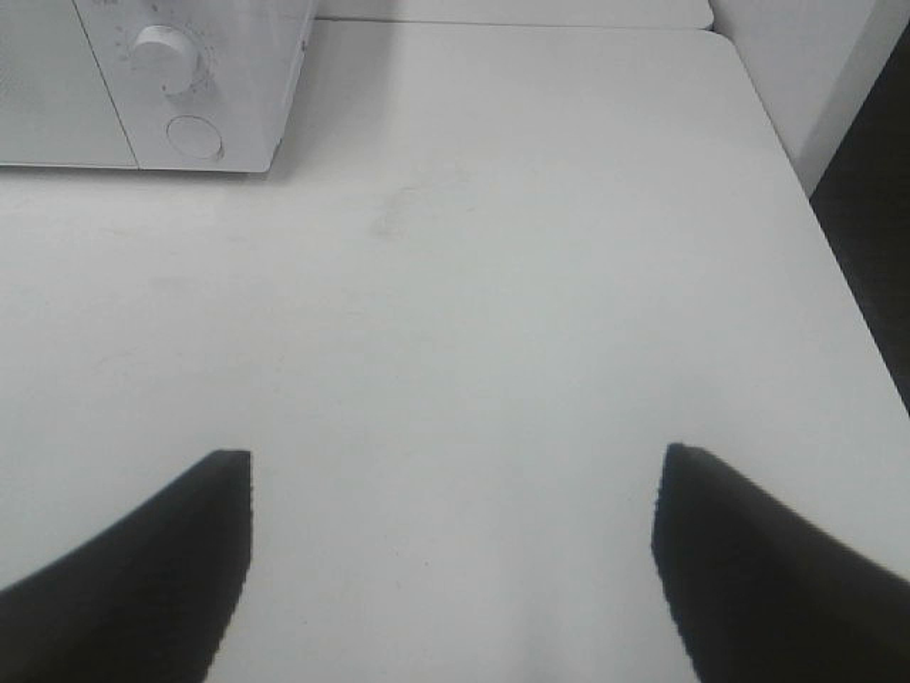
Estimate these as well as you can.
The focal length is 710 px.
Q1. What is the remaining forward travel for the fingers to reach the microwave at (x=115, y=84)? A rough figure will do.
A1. 38 centimeters.

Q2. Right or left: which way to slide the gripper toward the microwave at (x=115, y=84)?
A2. Left.

